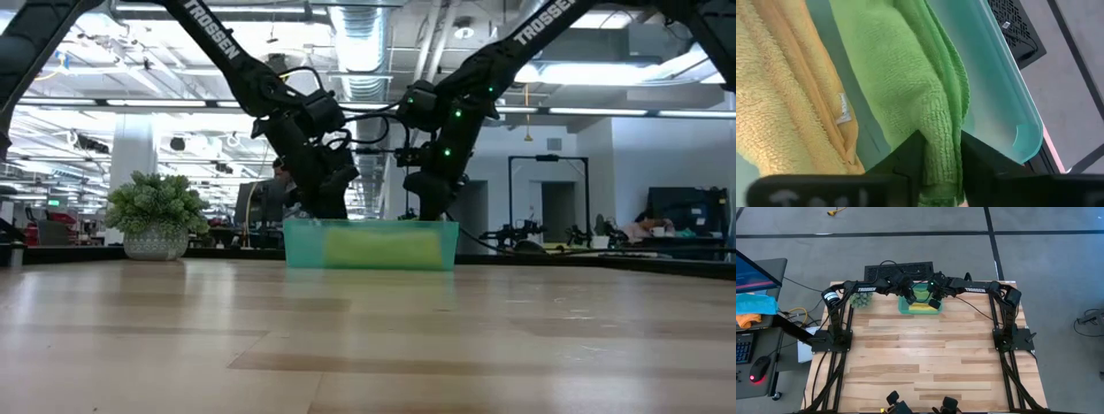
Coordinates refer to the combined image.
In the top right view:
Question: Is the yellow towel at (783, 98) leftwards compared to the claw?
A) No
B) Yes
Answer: B)

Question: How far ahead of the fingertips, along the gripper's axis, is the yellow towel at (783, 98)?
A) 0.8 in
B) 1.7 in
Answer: A)

